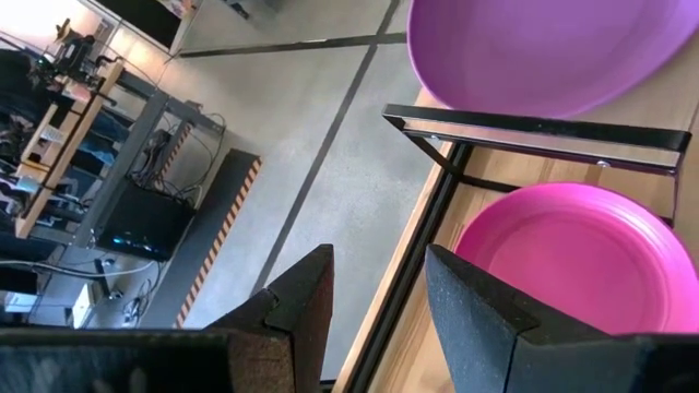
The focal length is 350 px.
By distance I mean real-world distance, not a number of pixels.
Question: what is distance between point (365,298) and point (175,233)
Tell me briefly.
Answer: Just about 1.81 m.

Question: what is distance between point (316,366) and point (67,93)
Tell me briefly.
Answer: Just about 2.96 m.

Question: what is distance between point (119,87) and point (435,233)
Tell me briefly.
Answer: Just about 2.85 m.

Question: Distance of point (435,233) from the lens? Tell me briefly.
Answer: Estimated at 0.44 m.

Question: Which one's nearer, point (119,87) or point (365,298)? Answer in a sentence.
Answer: I'd say point (365,298).

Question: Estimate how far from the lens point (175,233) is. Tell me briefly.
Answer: About 2.66 m from the camera.

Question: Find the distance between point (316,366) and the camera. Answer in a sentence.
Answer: It's roughly 0.08 m from the lens.

